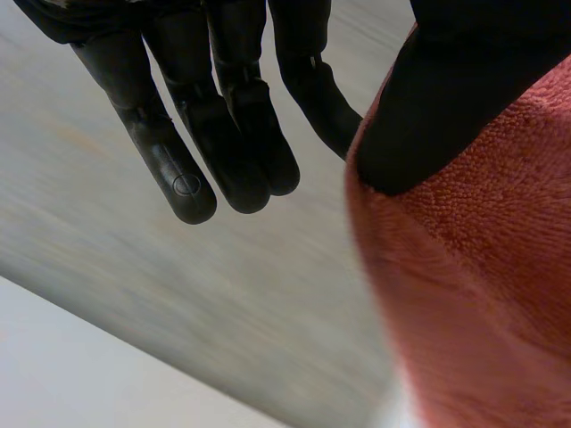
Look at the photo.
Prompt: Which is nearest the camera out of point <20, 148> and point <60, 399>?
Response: point <60, 399>

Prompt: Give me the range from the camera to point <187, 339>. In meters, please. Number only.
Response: 0.505

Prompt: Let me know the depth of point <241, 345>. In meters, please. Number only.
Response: 0.507

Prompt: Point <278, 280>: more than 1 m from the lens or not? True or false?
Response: False

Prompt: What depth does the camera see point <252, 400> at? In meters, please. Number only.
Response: 0.508

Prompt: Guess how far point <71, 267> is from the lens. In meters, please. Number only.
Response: 0.499

